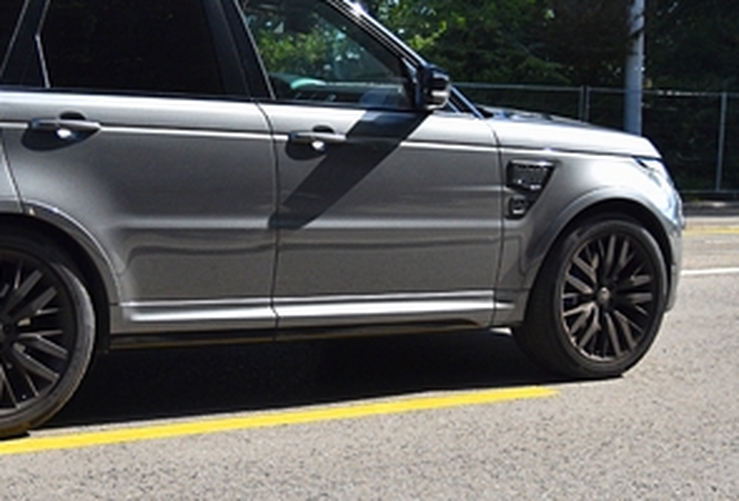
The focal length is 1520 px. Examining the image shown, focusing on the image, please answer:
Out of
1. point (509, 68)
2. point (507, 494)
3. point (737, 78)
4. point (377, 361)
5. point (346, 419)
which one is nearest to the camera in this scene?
point (507, 494)

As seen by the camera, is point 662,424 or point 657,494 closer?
point 657,494

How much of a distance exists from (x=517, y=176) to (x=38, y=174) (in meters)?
2.45

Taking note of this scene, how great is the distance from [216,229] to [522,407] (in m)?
1.75

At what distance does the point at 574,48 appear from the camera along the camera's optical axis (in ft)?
85.2

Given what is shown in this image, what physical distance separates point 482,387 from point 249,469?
205cm

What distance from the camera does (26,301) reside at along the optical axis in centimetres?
590

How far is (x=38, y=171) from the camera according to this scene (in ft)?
19.2

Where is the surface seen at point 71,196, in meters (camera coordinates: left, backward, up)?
(1.18, -5.94, 0.21)

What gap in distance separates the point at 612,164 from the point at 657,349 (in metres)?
1.57

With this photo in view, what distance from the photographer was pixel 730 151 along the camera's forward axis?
27402 mm

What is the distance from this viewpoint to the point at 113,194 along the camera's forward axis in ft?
19.9

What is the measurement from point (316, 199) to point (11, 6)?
1.56m

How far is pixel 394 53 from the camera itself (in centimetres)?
699

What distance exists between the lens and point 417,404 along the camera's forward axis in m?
7.13

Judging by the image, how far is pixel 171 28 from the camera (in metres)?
6.38

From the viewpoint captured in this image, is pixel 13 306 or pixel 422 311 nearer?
pixel 13 306

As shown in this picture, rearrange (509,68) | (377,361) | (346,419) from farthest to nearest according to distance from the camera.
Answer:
(509,68) > (377,361) > (346,419)

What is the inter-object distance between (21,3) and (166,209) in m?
1.02

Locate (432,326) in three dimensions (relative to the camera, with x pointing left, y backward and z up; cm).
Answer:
(-29, -710, -35)

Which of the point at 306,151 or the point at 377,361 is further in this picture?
the point at 377,361

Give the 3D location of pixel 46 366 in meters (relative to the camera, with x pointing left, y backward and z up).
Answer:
(1.27, -5.97, -0.46)

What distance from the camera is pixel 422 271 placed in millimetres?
7011
